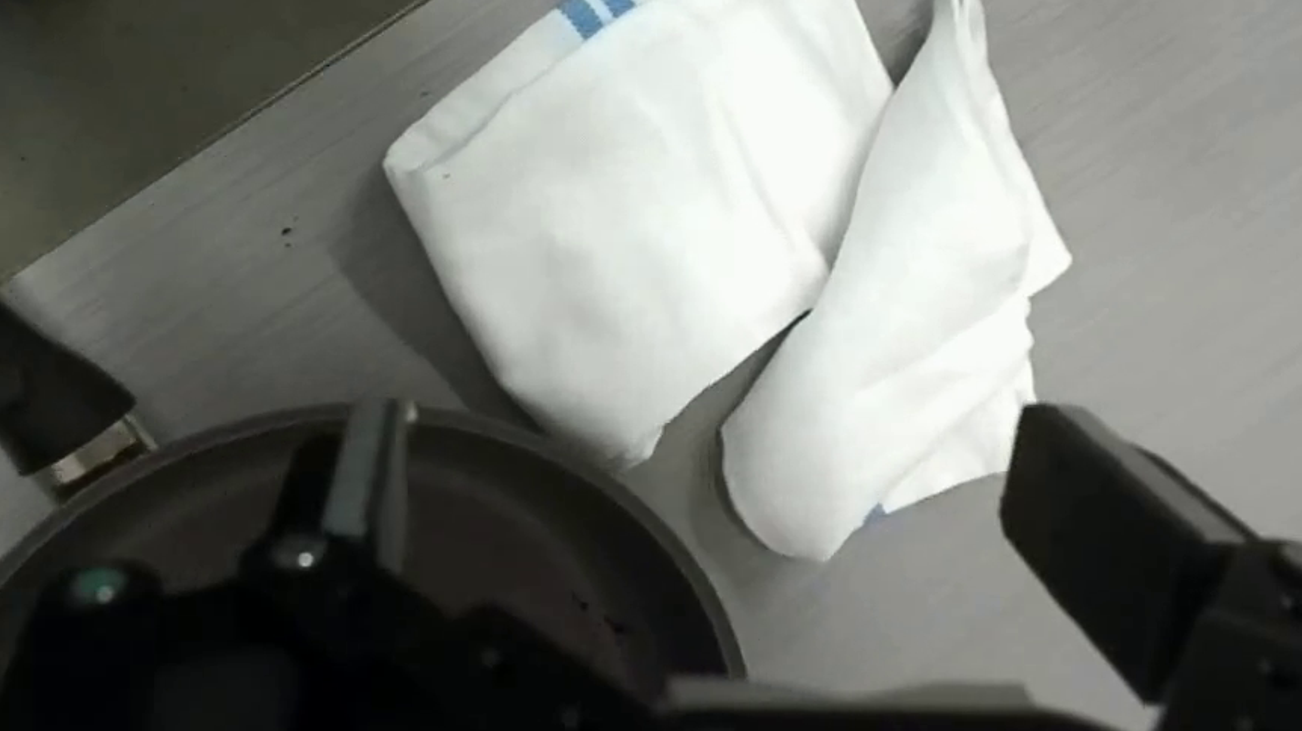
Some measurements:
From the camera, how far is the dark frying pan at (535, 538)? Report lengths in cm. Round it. I'd say 46 centimetres.
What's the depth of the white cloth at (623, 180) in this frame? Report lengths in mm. It's 428 millimetres away.
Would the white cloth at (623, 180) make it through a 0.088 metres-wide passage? No.
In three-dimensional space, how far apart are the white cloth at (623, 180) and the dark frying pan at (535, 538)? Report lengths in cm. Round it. About 15 centimetres, straight-line.
